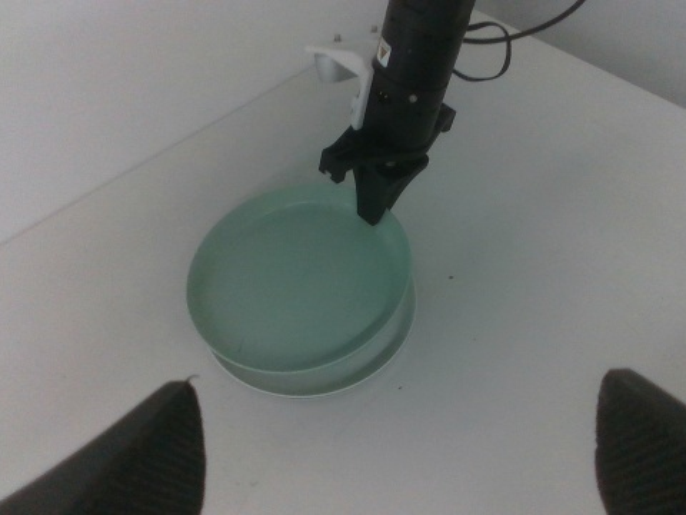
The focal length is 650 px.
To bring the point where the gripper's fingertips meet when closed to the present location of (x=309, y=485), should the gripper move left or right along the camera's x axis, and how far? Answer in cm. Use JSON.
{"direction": "left", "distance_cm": 3.5}

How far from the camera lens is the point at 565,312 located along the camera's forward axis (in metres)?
0.572

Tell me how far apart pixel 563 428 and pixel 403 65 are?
0.304 metres

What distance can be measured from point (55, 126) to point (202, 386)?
0.294m

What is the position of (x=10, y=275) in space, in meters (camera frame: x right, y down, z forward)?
(-0.320, 0.017, 0.646)

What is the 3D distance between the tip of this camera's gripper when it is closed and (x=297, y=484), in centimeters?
40.2

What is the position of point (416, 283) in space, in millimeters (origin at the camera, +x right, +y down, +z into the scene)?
(69, 25, 603)

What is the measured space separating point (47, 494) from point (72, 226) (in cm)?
65.0

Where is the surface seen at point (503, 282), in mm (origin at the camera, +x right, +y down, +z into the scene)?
(150, 23, 596)

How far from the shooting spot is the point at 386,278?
552 millimetres

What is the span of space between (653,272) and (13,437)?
0.571 metres

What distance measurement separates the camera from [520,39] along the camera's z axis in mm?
837

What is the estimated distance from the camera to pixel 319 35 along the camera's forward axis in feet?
2.694

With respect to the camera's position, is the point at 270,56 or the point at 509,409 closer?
the point at 509,409

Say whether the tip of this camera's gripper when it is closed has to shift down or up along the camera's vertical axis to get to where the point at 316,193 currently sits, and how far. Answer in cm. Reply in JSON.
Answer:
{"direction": "up", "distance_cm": 9.0}

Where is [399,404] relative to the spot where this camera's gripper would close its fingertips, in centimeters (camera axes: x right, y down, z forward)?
(3.6, 8.9, 41.0)

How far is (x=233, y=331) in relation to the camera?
538 millimetres

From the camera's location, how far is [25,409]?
55.0 centimetres

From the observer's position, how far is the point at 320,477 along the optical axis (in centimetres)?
49.5

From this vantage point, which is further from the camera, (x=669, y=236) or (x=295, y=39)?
(x=295, y=39)

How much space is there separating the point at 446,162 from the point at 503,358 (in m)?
0.245

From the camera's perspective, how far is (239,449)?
1.686ft

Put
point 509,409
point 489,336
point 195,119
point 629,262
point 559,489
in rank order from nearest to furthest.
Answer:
point 559,489 → point 509,409 → point 489,336 → point 629,262 → point 195,119

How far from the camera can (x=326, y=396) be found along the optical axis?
0.538 m

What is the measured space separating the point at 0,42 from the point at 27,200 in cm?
16.2

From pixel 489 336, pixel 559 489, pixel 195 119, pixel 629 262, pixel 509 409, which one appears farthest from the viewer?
pixel 195 119

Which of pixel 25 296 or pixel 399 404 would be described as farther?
pixel 25 296
